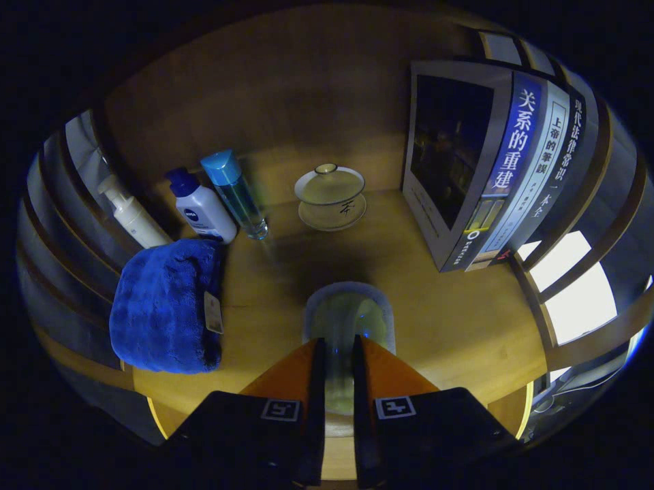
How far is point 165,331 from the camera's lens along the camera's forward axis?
0.154m

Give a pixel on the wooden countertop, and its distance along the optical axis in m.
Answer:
(456,320), 0.189 m

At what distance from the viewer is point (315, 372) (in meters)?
0.096

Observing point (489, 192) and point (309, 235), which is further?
point (309, 235)

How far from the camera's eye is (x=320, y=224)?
0.903 feet

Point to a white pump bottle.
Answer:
[129,214]

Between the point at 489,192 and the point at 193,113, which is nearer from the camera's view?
the point at 489,192

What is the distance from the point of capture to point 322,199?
238mm

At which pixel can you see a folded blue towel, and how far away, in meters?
(165, 306), 0.171 meters

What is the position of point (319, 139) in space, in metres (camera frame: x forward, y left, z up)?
(0.255, 0.011, 0.155)

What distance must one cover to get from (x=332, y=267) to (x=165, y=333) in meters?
0.199

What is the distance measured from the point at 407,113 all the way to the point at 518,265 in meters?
0.258

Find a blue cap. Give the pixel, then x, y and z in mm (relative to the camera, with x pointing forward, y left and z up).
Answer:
(183,182), at (208, 164, 83)

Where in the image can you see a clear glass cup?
(347,314)

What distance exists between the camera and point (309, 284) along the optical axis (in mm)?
243

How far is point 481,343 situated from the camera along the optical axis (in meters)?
0.165

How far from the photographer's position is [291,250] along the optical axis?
27.9cm

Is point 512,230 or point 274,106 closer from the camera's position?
point 512,230

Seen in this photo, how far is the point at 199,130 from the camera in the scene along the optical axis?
21.4 centimetres

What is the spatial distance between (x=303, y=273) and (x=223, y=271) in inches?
4.35

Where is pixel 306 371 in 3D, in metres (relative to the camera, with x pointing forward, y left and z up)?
(0.097, 0.012, -0.074)

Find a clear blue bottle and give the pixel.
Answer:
[235, 193]
